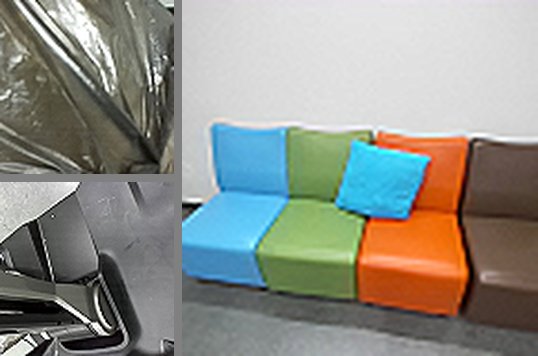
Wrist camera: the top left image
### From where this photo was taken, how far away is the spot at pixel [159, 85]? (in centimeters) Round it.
13 cm

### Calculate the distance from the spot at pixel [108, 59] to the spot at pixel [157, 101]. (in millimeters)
42 mm

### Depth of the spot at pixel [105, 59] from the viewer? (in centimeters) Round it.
13 cm

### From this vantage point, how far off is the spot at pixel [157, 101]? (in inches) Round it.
5 in

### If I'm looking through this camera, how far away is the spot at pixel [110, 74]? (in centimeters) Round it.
13 cm

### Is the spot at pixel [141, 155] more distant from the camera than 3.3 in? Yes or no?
yes

